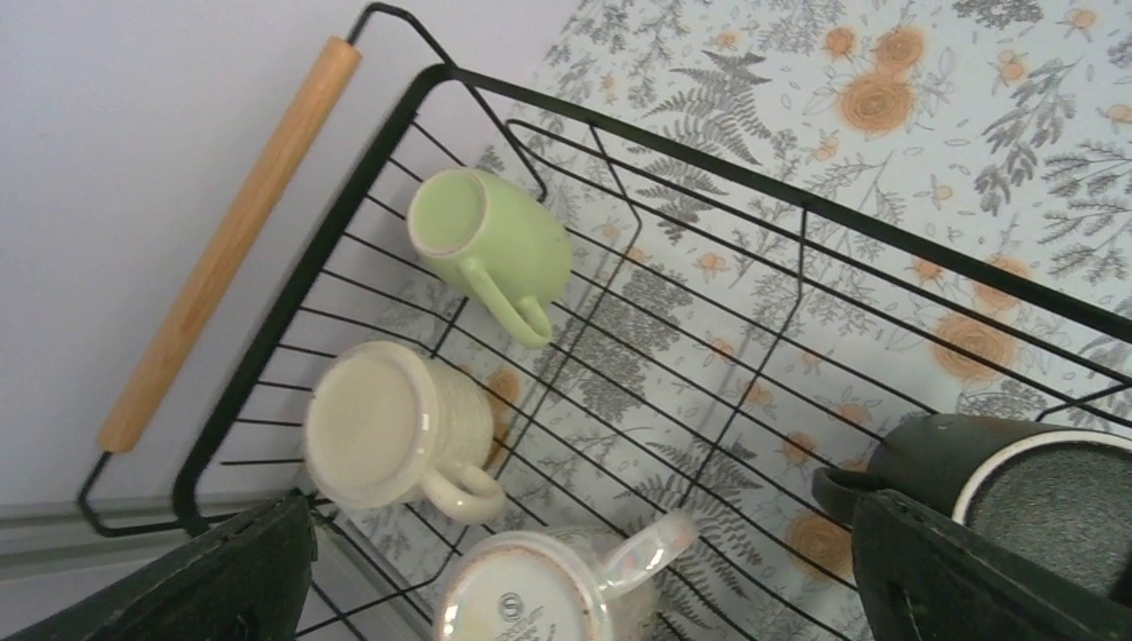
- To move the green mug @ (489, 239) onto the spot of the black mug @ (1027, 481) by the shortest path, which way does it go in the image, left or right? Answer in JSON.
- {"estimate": "right"}
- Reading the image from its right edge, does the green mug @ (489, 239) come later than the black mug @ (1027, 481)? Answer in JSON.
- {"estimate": "yes"}
